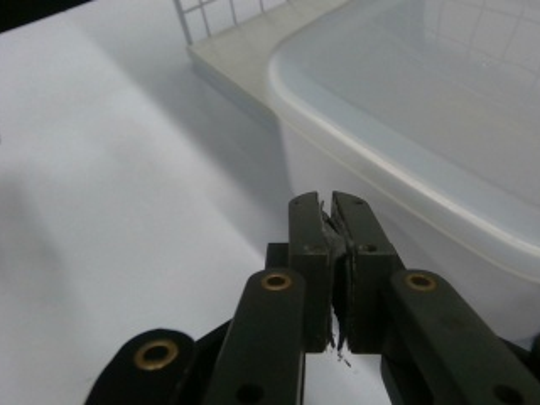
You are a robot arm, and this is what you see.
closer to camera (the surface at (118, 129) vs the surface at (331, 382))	the surface at (331, 382)
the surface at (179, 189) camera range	20.5 centimeters
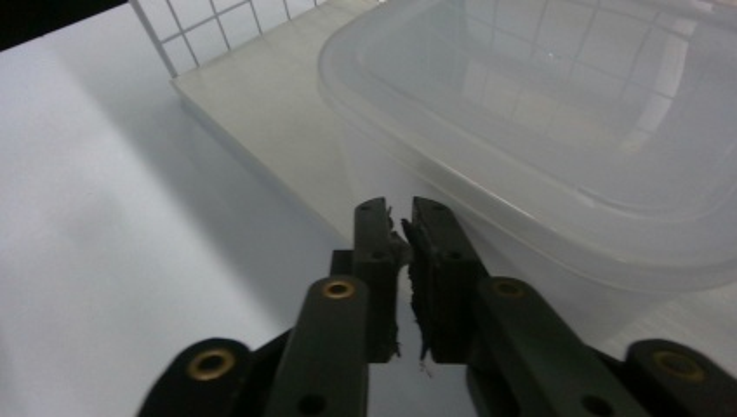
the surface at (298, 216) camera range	18.3 centimeters
